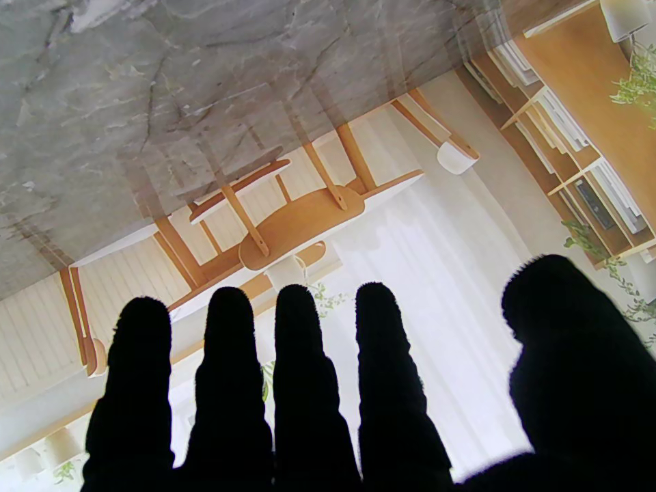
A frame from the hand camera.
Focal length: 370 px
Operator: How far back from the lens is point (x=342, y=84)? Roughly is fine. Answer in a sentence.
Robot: From the viewpoint of this photo, point (x=342, y=84) is 14 inches away.
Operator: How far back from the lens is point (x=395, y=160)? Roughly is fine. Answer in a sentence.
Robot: From the viewpoint of this photo, point (x=395, y=160) is 20 inches away.
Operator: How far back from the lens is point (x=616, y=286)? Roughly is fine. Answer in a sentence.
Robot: From the viewpoint of this photo, point (x=616, y=286) is 19 inches away.
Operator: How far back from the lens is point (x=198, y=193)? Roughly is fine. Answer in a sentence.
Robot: From the viewpoint of this photo, point (x=198, y=193) is 18 inches away.
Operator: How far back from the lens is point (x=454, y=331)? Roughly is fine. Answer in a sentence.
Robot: From the viewpoint of this photo, point (x=454, y=331) is 18 inches away.
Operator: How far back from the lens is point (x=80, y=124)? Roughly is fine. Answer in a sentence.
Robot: From the viewpoint of this photo, point (x=80, y=124) is 8 inches away.
